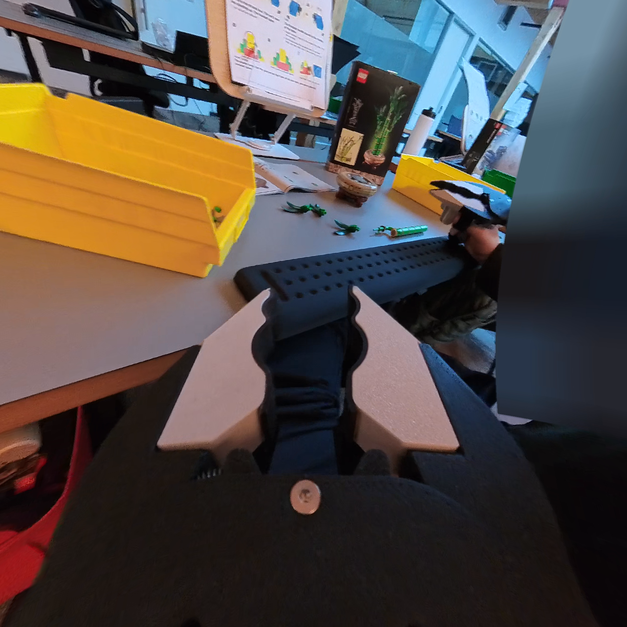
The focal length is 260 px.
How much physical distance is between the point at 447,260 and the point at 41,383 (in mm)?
574

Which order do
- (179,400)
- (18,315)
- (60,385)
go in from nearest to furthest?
(179,400)
(60,385)
(18,315)

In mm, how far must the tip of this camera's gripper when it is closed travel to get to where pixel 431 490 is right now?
115

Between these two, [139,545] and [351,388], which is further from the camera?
[351,388]

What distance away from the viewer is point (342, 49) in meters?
1.727

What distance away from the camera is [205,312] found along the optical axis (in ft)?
0.899

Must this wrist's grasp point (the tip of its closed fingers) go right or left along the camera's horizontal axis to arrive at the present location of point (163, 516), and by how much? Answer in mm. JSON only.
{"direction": "left", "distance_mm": 27}

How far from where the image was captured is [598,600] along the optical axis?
0.156 metres

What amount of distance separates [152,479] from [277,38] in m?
0.907

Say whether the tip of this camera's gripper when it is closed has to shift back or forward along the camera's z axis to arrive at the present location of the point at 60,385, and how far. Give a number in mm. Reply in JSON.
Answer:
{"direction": "forward", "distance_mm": 35}

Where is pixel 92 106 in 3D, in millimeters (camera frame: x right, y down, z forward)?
(-301, -282, 358)

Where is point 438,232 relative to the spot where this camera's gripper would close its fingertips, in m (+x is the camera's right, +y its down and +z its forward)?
(0.326, -0.197, 0.532)

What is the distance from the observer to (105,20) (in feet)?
5.897

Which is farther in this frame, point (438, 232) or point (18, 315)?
point (438, 232)

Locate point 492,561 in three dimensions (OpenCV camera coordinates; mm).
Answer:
(29, 40, 42)

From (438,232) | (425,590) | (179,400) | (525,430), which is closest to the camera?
(425,590)

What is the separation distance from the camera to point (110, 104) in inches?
21.19

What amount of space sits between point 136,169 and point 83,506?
48.9cm

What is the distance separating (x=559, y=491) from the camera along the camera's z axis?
20.8 cm

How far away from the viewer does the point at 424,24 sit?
466.1cm

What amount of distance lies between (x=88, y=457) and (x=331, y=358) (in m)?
0.663

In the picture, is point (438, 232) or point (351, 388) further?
point (438, 232)

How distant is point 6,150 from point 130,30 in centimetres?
278.4

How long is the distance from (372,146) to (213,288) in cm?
74.8

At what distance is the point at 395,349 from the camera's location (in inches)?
3.59

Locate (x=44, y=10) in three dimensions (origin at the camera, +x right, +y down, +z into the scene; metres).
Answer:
(-1.362, -1.535, 1.334)

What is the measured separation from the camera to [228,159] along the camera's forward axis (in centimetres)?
39.7
